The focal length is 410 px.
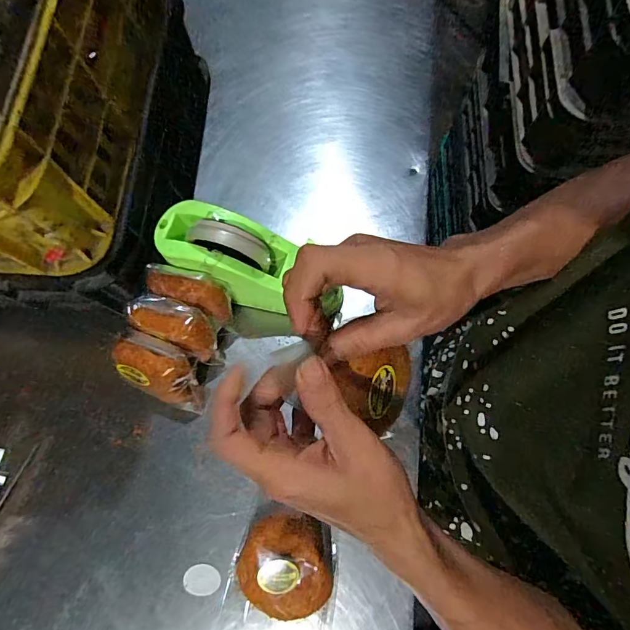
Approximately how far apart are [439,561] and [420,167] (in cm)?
49.2

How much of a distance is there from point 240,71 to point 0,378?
53.5cm

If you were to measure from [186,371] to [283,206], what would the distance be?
0.263 meters

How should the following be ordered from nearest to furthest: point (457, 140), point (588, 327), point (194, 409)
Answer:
point (588, 327)
point (194, 409)
point (457, 140)

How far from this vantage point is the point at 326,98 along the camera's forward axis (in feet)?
2.004

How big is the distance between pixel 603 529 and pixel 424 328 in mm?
150

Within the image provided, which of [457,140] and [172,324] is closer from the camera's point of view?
[172,324]

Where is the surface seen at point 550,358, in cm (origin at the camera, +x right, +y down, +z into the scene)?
(17.5, 3.2, 29.2)

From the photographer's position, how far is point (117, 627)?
0.426 m

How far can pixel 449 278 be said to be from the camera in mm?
241

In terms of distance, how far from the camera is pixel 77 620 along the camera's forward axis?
16.98 inches

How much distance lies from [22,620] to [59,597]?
4.0 cm

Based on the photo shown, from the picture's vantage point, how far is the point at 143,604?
42.9 centimetres

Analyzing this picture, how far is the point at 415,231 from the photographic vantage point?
53.7 cm

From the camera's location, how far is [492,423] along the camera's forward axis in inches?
12.98

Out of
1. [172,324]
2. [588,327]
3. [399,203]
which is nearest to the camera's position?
[588,327]

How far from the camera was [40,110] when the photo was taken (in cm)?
32.5

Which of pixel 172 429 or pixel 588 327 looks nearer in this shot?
pixel 588 327

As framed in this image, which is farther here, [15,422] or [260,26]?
[260,26]

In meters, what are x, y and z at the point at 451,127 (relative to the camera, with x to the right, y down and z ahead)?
(0.354, -0.482, 1.059)

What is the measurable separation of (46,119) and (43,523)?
1.367 feet

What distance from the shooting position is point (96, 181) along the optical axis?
40.7 centimetres

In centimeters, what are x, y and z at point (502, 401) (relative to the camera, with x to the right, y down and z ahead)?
(15.5, 7.1, 32.5)
